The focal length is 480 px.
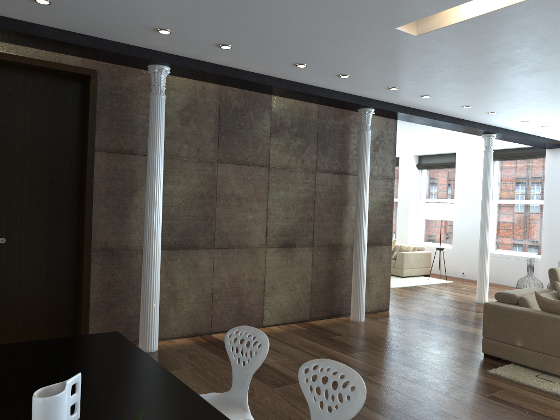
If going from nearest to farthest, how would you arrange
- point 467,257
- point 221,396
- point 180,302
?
point 221,396 → point 180,302 → point 467,257

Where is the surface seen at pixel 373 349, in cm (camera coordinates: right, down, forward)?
(103, 153, 530)

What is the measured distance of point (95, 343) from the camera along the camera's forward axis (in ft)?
8.78

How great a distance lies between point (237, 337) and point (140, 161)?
115 inches

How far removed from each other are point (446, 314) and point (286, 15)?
529cm

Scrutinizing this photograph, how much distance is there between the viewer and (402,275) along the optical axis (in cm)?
1091

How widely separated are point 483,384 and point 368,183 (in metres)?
3.05

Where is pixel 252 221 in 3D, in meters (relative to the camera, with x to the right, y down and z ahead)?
(-0.33, 0.14, 5.93)

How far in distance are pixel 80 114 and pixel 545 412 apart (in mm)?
5002

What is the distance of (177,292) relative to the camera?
17.7ft

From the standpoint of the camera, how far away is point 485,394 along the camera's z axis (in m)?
4.12

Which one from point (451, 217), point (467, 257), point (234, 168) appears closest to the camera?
point (234, 168)

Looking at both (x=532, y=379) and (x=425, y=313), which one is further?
(x=425, y=313)

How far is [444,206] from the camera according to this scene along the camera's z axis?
1043cm

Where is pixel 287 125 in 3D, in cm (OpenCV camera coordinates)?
(10, -108, 618)

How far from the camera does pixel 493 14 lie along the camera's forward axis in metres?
3.56

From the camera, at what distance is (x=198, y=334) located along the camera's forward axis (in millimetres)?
5553

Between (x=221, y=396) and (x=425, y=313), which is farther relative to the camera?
(x=425, y=313)

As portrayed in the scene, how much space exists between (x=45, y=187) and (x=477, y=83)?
4.75 meters

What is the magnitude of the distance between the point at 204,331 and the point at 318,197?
2288 mm

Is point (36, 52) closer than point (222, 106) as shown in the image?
Yes

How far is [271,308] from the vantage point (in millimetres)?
6125

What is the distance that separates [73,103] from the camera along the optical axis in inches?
194
